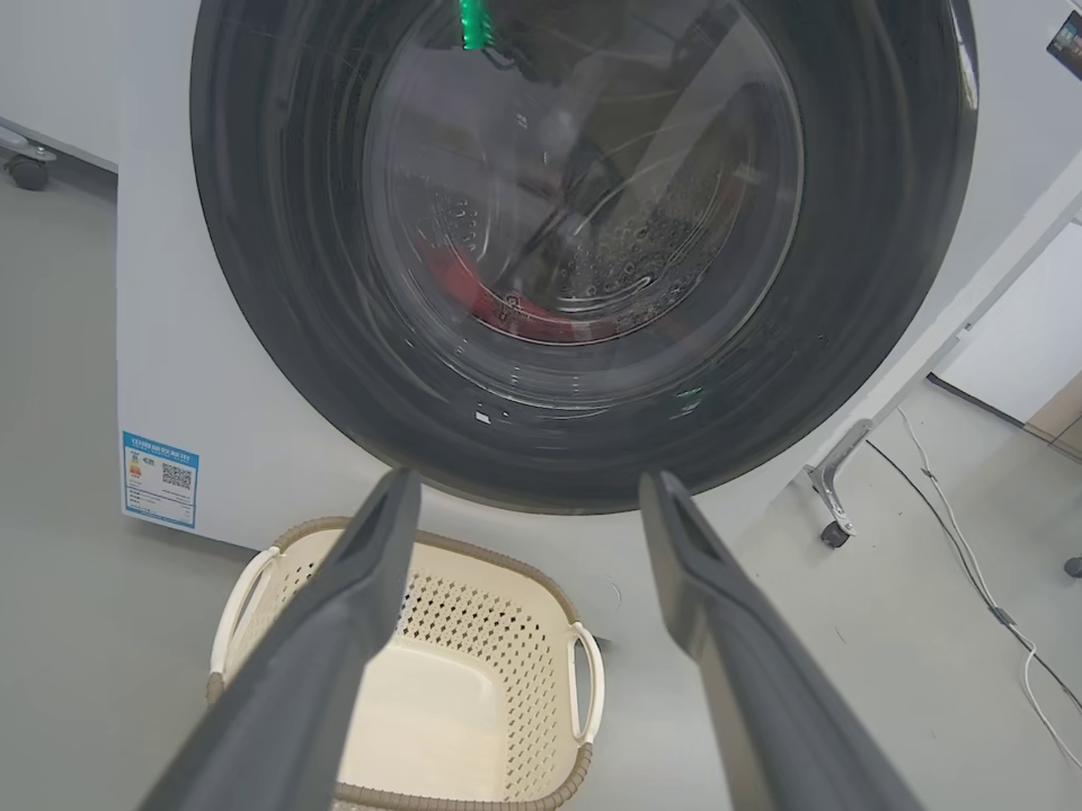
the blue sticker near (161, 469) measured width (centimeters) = 6.7
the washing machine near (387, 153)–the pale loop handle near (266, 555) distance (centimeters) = 29.8
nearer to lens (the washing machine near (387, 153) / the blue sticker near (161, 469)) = washing machine
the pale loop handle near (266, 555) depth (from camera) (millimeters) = 401
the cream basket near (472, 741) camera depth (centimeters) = 50.1
